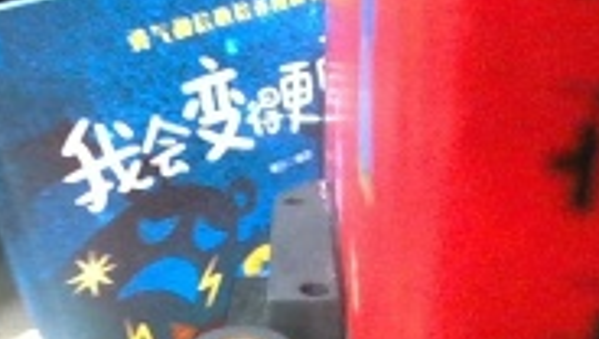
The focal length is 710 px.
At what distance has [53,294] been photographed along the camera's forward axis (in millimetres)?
257

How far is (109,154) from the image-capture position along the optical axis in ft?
0.857

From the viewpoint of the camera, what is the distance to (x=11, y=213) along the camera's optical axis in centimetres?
24.3

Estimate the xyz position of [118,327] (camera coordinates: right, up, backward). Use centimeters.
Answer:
(-7.1, -6.2, -27.5)

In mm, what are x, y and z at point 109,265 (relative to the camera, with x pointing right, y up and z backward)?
(-72, -37, -268)

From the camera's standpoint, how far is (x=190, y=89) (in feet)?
0.911

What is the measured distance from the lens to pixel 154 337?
0.285 m

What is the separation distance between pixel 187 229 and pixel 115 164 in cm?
4.2

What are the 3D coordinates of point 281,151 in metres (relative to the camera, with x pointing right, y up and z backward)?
(-0.008, 0.007, -0.310)

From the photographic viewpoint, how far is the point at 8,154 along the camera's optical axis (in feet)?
0.782

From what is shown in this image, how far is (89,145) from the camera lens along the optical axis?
0.839ft

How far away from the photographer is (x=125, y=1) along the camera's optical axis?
0.256 metres

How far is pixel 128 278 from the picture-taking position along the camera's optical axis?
0.274 metres
